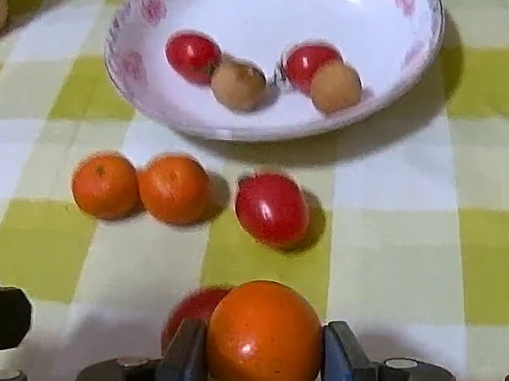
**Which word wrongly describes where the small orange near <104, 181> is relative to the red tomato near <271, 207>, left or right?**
right

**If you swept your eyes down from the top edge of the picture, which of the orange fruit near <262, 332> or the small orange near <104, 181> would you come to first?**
the small orange

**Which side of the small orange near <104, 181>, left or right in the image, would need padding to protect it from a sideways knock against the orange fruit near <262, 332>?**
right

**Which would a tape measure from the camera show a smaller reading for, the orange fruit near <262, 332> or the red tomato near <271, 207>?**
the orange fruit

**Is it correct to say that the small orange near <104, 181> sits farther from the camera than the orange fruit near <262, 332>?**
yes

